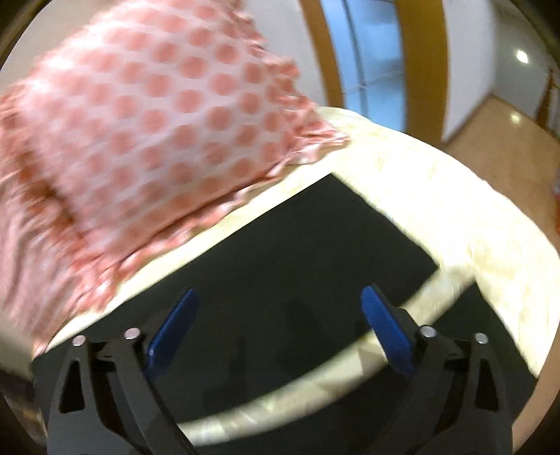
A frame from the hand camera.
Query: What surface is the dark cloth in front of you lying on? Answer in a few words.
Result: A bed with a cream sheet
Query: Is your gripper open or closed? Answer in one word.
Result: Open
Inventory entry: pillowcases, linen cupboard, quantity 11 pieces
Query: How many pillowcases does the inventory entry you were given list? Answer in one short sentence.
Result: The entry lists 11 pillowcases.
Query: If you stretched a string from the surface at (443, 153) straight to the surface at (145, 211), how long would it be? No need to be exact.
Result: 42 centimetres
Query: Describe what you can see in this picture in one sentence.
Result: Two dark gripper fingers reach toward black cloth spread on a cream-covered bed, with a pink polka-dot ruffled pillow behind it and a blurry room beyond.
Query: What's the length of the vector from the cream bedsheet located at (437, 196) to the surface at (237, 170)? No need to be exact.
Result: 25 centimetres
